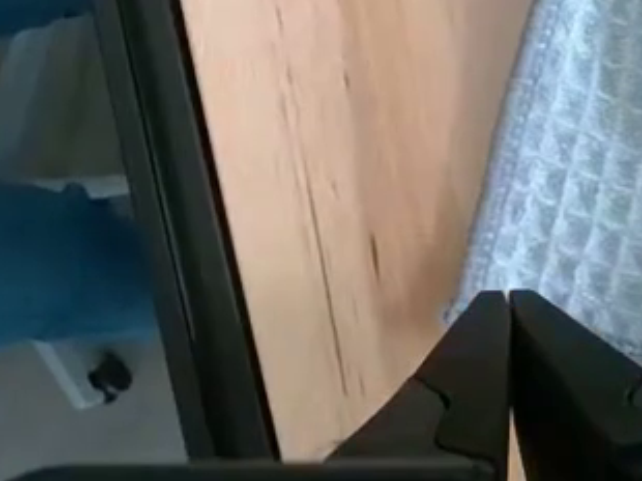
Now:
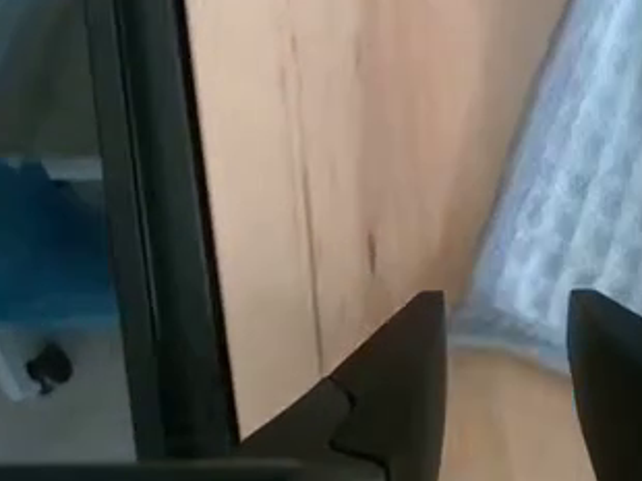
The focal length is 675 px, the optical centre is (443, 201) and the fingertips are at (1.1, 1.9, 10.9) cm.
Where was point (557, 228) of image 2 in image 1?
[537, 222]
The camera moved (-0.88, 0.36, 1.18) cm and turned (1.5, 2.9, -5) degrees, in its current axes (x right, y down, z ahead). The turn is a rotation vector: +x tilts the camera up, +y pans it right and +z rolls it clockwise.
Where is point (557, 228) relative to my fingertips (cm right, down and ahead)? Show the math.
Match in image 1: (537, 222)
Lens distortion: small
Corrected for the turn = (537, 222) rotated by (-1.5, -2.9, 5) degrees = (500, 246)
Parallax in x = 500 - 557 = -57 px
Pixels from centre = 500 - 443 = 57 px
Depth = (focal length * move right - pixels from centre * move ahead) / parallax = (675 * (-0.88) - 57 * 1.18) / (-57) = (-594 - 67.26) / (-57) = -661.26 / (-57) = 11.6 cm
Right of the camera = (x - centre x) * depth / focal length = (557 - 443) * 11.6 / 675 = 2.0 cm
Down from the camera = (y - centre y) * depth / focal length = (228 - 201) * 11.6 / 675 = 0.5 cm
From the fingertips = (right, down, depth) - fingertips = (2.0, 0.5, 11.6) - (1.1, 1.9, 10.9) = (0.9, -1.4, 0.7) cm
If I closed now, would that point be between the fingertips? maybe
